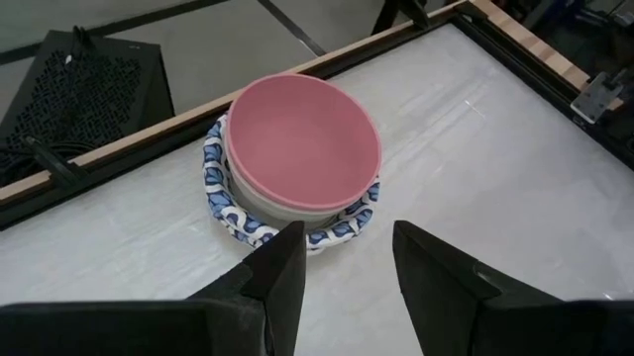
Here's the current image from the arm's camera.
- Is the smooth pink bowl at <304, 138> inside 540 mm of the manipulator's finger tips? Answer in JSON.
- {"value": true}
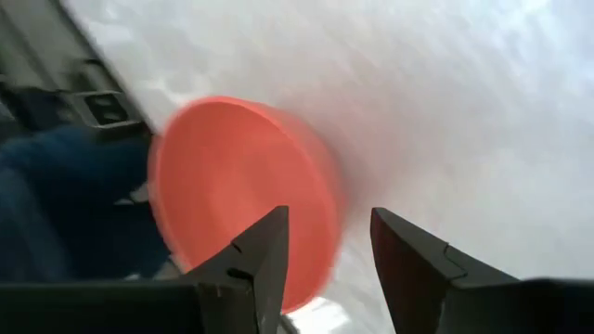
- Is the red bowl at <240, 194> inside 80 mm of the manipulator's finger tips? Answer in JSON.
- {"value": false}
